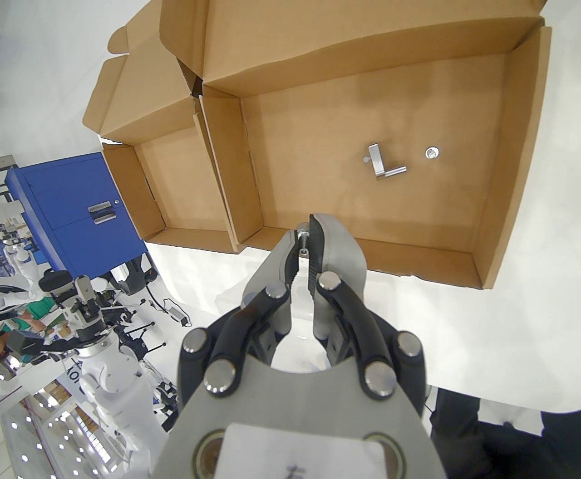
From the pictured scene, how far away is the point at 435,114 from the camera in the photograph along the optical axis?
0.707ft

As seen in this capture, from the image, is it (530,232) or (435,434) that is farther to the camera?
(435,434)

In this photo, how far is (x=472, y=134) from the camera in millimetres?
208

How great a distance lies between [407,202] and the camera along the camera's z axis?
0.261 metres

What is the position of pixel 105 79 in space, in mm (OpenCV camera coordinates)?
(-399, -312, 408)

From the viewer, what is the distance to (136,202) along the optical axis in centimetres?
48.6

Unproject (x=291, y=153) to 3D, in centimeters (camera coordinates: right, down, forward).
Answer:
(-0.6, -10.6, 30.3)

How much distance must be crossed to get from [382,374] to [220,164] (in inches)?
11.56

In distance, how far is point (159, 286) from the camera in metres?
2.391

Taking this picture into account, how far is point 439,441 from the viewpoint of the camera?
0.701 metres

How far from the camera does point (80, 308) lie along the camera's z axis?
387 mm

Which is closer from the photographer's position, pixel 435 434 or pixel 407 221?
pixel 407 221

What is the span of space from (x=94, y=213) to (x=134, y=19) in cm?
106.0

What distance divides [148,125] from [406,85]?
400 mm

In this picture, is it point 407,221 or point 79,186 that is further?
point 79,186

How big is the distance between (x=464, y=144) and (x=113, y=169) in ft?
1.993

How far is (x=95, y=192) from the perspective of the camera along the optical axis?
1085 mm
